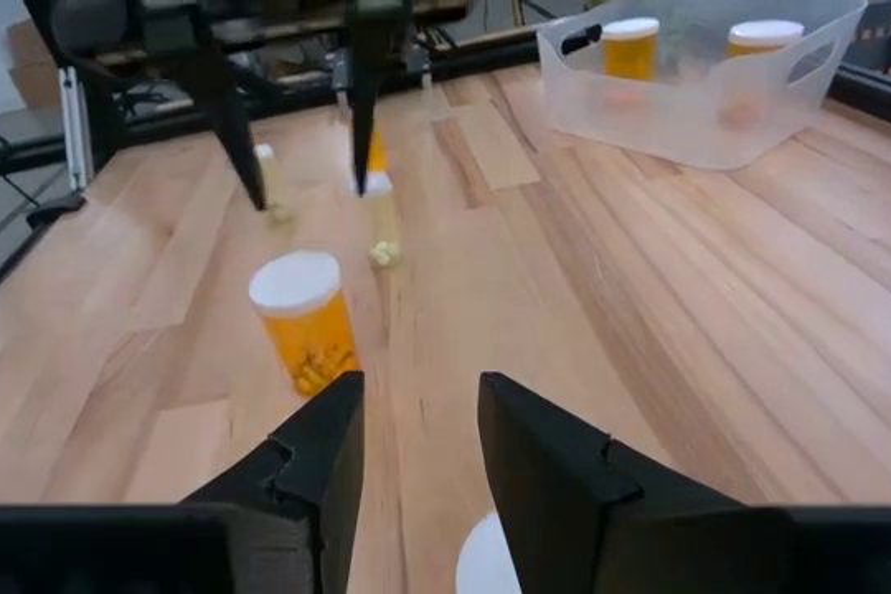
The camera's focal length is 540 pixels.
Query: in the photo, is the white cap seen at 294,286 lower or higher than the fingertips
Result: higher
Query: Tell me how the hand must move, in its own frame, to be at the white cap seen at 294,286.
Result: 0.051 m left / 0.027 m down / 0.142 m forward
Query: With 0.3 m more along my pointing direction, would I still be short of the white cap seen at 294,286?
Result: no
